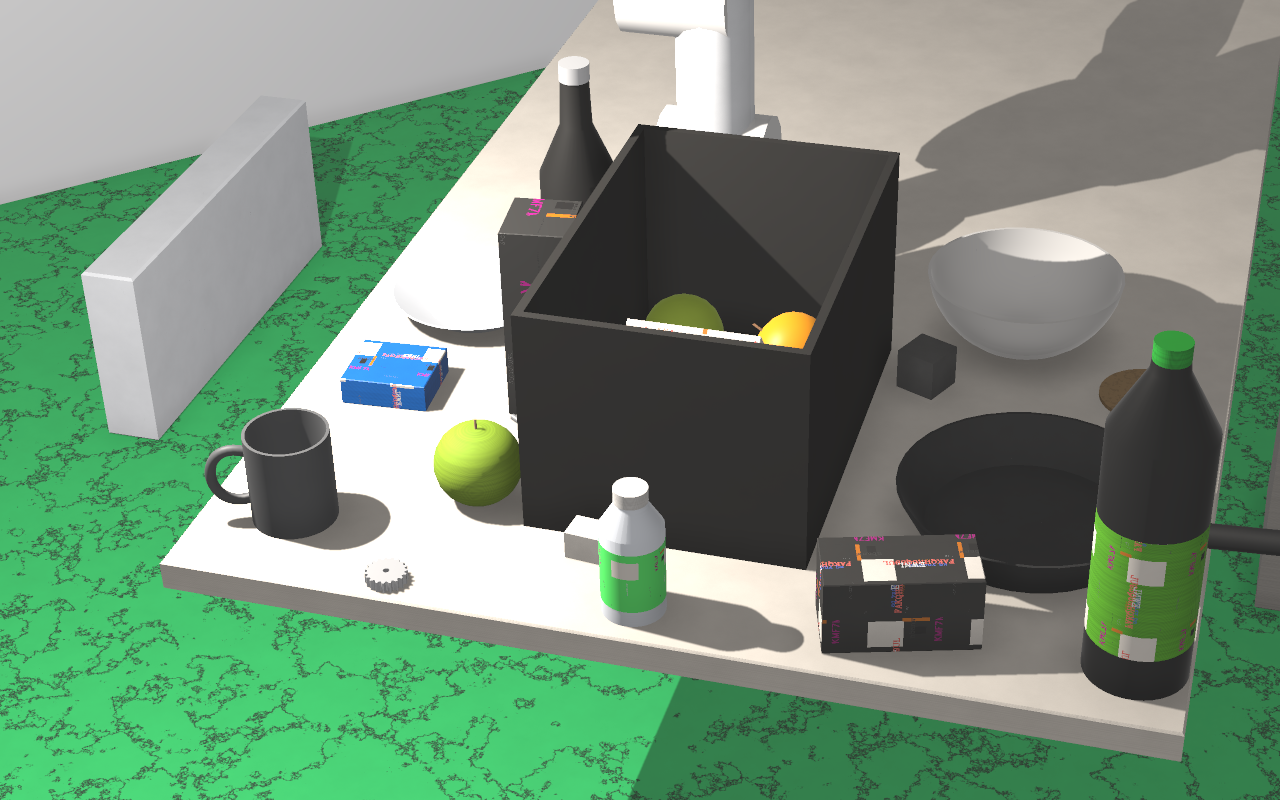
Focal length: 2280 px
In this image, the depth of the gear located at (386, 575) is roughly 6.5 feet.
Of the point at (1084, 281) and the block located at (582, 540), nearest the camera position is the block located at (582, 540).
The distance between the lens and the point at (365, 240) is 13.5 feet.
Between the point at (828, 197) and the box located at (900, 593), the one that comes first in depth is the box located at (900, 593).
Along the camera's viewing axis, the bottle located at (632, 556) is 6.2 feet out.
